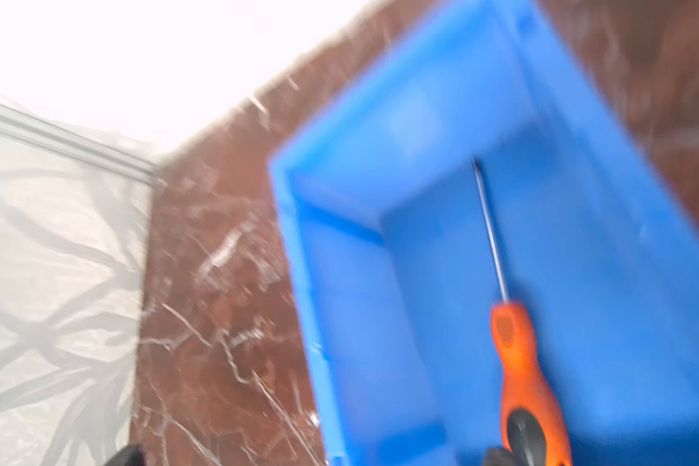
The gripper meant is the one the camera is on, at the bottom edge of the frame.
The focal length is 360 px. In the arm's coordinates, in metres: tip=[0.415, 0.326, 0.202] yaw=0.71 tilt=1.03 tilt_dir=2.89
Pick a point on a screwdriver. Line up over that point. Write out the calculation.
Screwdriver: at (536, 440)
Going straight down, the gripper lands at: (499, 416)
Offset right in the picture ~ 0.017 m
Offset up in the picture ~ -0.009 m
Picture right, in the arm's axes = (cos(yaw), sin(yaw)) = (cos(0.71), sin(0.71)) = (0.758, 0.652)
Picture up, in the arm's axes = (-sin(yaw), cos(yaw)) = (-0.652, 0.758)
Move = offset right * picture right + offset up * picture up = 0.017 * (0.758, 0.652) + (-0.009) * (-0.652, 0.758) = (0.019, 0.004) m
Target = tip + move = (0.415, 0.326) + (0.019, 0.004) = (0.434, 0.330) m
Distance to move = sqrt(0.019**2 + 0.004**2) = 0.019 m
Lined up already (within 0.02 m)? 0.019 < 0.02, so yes
